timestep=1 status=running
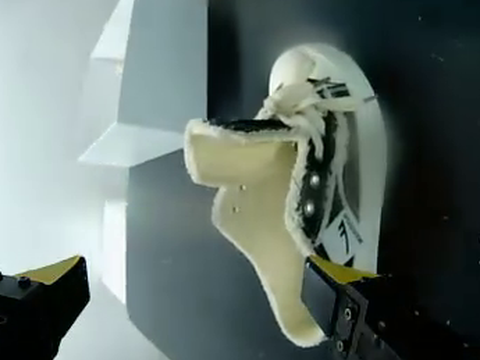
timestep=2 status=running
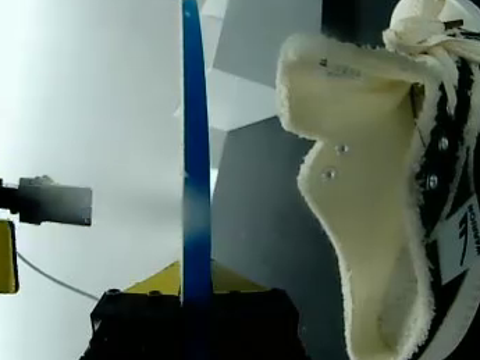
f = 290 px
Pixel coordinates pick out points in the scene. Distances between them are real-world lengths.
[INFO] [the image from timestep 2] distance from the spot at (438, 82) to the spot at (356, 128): 63 millimeters
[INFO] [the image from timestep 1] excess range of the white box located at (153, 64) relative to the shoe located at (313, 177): 209 millimeters
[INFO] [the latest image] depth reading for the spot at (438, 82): 103 millimeters
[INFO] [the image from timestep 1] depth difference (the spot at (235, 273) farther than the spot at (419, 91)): 164 millimeters
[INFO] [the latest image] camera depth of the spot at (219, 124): 652 millimeters
